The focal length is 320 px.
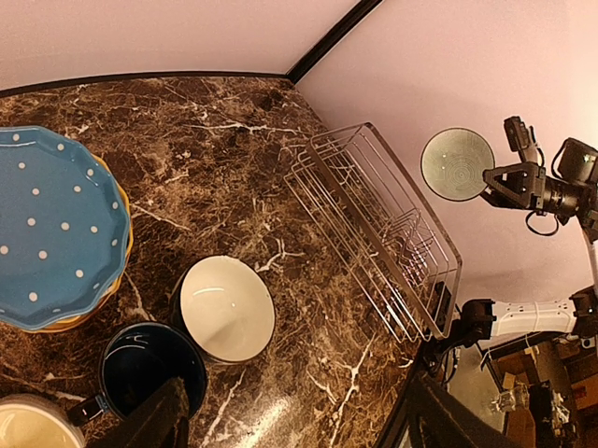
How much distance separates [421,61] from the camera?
26.43 inches

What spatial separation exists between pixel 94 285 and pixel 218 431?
0.201m

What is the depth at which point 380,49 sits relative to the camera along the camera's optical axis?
71.7 cm

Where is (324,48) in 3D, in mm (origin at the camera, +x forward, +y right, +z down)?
(773, 91, -478)

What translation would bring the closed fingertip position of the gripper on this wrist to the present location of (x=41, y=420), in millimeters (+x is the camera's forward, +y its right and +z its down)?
(49, -170, 77)

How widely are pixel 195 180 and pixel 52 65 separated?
0.283 meters

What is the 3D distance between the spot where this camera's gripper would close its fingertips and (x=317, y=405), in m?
0.350

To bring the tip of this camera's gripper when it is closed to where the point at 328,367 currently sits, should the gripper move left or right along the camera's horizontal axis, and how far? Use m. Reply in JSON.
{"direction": "right", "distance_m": 0.052}

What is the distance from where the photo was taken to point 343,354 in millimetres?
462

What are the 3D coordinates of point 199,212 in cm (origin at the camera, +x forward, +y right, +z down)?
(41.8, -12.3, -1.7)

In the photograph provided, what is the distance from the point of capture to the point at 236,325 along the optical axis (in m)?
0.330

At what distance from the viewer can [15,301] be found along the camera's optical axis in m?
0.176

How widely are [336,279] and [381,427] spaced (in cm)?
26.6

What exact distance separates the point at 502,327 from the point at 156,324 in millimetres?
630

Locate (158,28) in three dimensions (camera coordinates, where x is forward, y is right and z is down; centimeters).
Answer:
(41.4, -21.1, -31.3)

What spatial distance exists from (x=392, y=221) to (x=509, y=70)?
1.580ft

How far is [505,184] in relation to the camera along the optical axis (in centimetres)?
40.4

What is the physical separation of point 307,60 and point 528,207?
2.243 feet

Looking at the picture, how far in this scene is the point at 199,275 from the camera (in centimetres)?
32.2

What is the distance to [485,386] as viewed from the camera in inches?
29.07

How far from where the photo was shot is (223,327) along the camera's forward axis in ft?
1.082

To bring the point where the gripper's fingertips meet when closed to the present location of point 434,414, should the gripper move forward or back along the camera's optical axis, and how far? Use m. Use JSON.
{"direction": "back", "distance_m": 0.021}

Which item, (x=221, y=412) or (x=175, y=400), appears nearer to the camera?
(x=175, y=400)

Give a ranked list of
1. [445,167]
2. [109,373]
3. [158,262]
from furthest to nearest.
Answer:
[445,167], [158,262], [109,373]

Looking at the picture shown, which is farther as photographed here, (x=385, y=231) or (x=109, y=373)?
(x=385, y=231)

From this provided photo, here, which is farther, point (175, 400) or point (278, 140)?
point (278, 140)

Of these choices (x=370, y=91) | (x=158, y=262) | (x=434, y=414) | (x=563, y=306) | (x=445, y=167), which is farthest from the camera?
(x=370, y=91)
